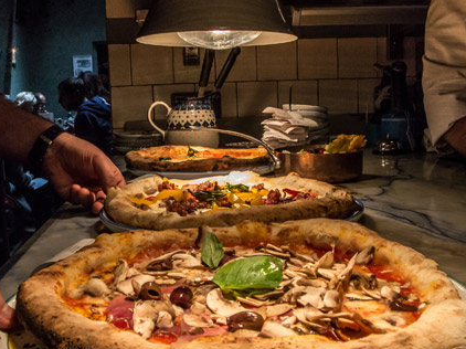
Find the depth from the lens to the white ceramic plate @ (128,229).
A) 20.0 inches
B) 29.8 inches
B
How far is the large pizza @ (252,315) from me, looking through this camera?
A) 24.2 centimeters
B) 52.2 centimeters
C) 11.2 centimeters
B
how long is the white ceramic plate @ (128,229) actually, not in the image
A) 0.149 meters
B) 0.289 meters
B
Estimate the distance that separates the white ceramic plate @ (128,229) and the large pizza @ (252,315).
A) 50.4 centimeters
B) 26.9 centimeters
B
